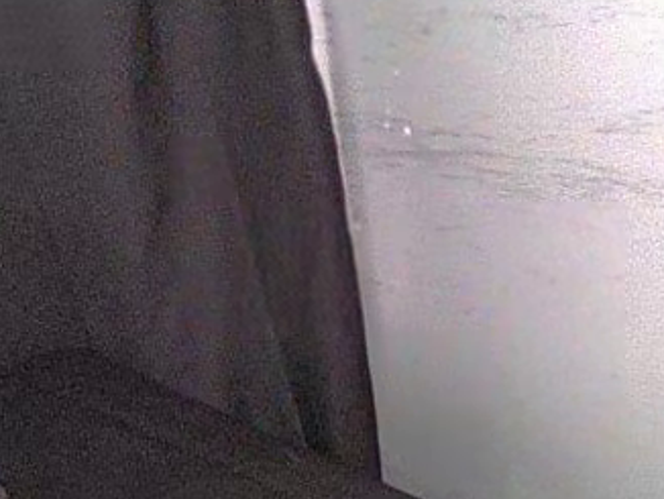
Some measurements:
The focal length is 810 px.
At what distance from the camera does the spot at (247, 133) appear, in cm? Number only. 87.0
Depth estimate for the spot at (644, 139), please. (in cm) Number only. 66.2
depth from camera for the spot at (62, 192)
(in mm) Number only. 824
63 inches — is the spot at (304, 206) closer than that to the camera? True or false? True.
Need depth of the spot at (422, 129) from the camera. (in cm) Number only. 81.6
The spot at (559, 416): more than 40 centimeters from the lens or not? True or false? True.
